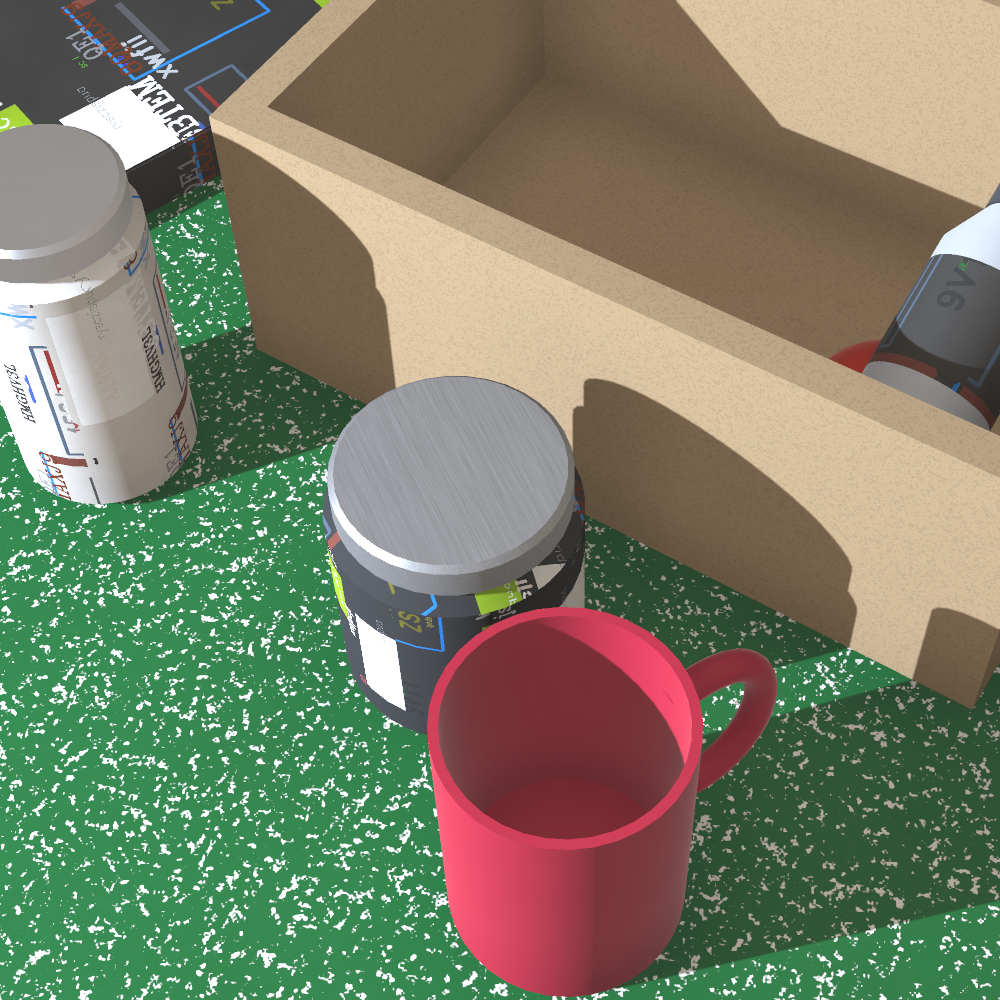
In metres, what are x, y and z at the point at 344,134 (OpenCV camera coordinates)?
(-0.057, -0.133, 0.693)

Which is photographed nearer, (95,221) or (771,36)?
(95,221)

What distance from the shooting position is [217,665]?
653mm

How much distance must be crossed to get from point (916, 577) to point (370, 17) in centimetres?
27.4

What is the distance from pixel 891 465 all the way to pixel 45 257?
0.872 feet

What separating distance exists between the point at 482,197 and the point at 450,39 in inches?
2.79

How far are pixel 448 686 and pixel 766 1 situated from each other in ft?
1.069

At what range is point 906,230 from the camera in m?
0.758

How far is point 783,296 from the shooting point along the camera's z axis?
29.10 inches

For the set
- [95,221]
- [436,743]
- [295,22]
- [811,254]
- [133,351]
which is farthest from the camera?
[295,22]

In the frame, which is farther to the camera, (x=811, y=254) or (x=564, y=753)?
(x=811, y=254)

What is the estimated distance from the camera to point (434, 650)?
22.89 inches

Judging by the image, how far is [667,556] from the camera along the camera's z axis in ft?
2.209

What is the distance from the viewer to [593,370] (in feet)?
2.025

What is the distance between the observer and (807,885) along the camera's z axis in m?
0.599

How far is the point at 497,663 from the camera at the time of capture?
549 millimetres

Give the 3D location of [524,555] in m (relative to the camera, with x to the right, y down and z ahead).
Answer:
(0.007, 0.016, 0.557)
